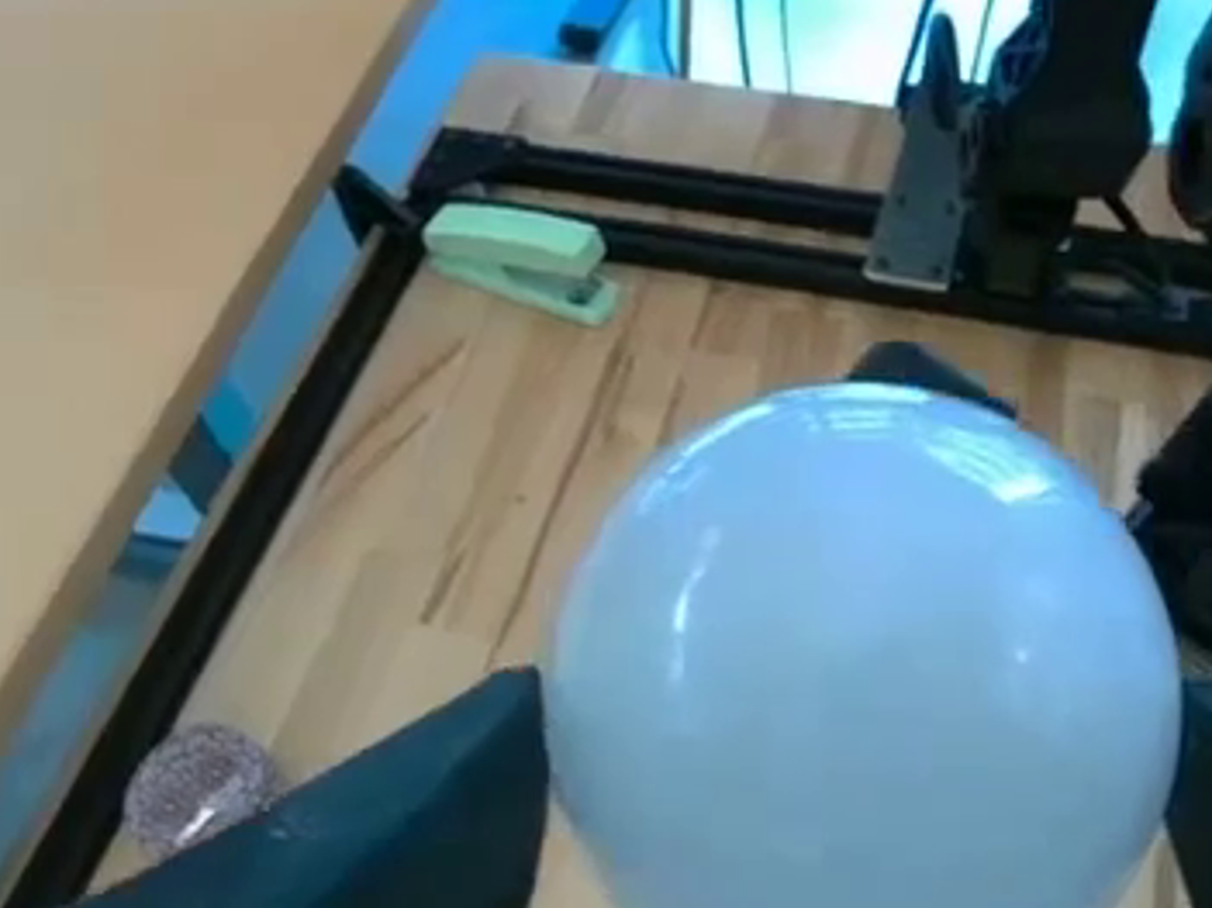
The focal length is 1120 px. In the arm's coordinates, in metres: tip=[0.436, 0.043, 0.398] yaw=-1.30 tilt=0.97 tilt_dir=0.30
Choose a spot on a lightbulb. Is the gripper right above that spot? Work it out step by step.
Lightbulb: pixel (868, 702)
Spot straight below the gripper: (824, 725)
Offset right in the picture ≈ 0.002 m
Offset up in the picture ≈ -0.007 m, after correcting for the viewing angle (in raw pixels, the point is above the landing spot)
Picture right, in the arm's axes = (cos(yaw), sin(yaw)) = (cos(-1.30), sin(-1.30)) = (0.267, -0.964)
Picture up, in the arm's axes = (-sin(yaw), cos(yaw)) = (0.964, 0.267)
Move = offset right × picture right + offset up × picture up = 0.002 × (0.267, -0.964) + (-0.007) × (0.964, 0.267) = (-0.006, -0.004) m
Target = tip + move = (0.436, 0.043) + (-0.006, -0.004) = (0.430, 0.039) m
Distance to move = √((-0.006)² + (-0.004)²) = 0.007 m
Lined up (within 0.02 m)? 0.007 < 0.02, so yes
